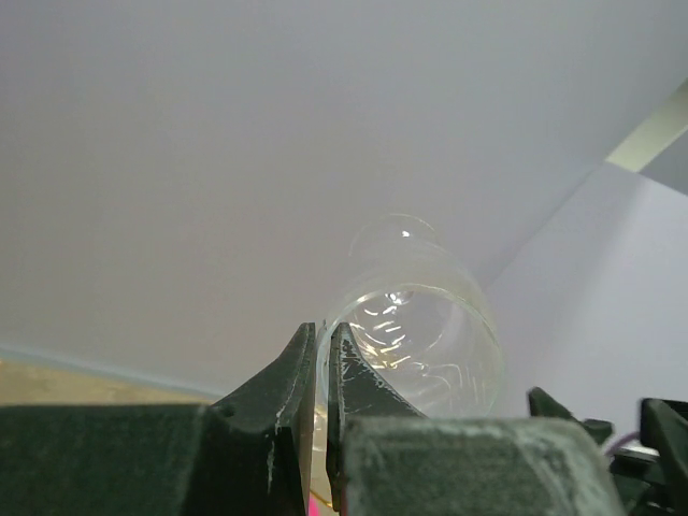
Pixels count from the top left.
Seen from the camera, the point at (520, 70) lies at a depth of 75 centimeters.
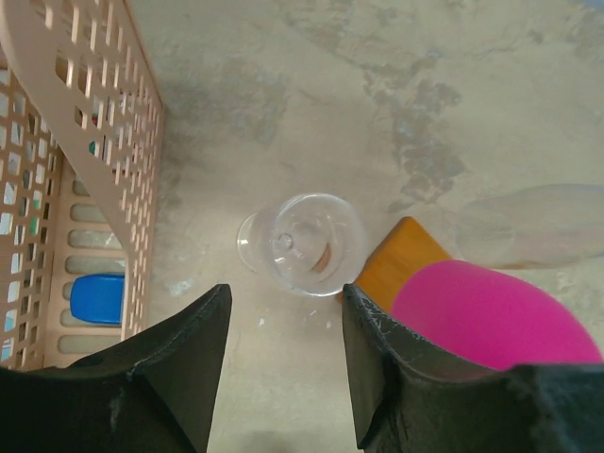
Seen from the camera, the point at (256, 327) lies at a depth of 37 centimeters.
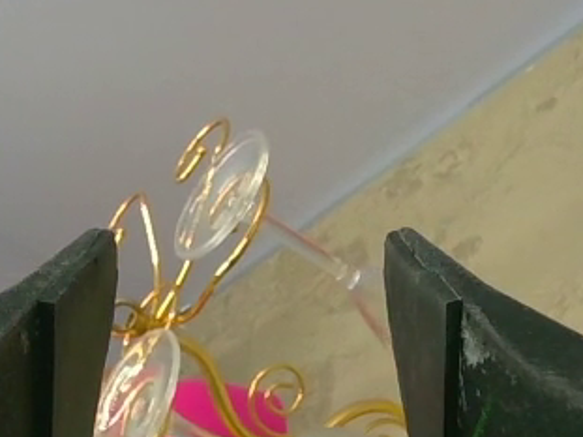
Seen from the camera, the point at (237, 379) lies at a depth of 96 centimeters.
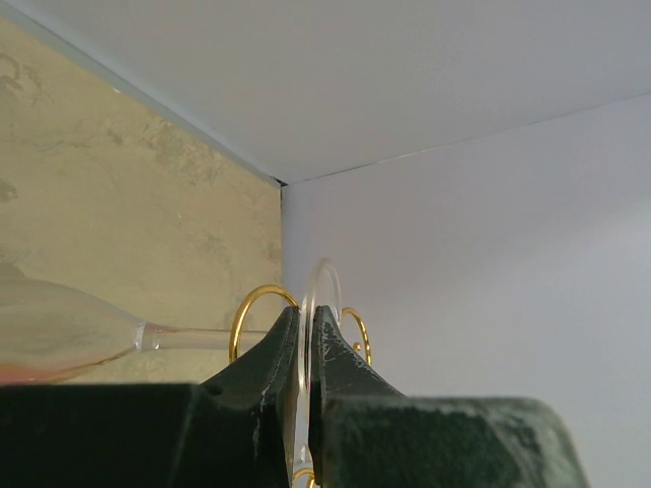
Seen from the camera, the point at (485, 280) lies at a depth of 71 centimeters.
